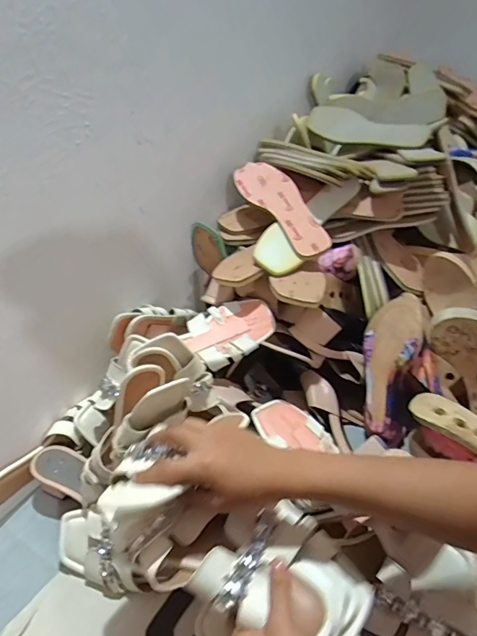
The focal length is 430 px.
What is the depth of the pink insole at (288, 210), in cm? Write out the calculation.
Opposite edges: (245, 164), (327, 249)
Actual span ≈ 20.2 cm
Span in pixels = √((327 - 245)² + (249 - 164)²) = 118 px
Depth = focal length · actual span / span in pixels = 430 · 20.2 / 118 = 73.6 cm
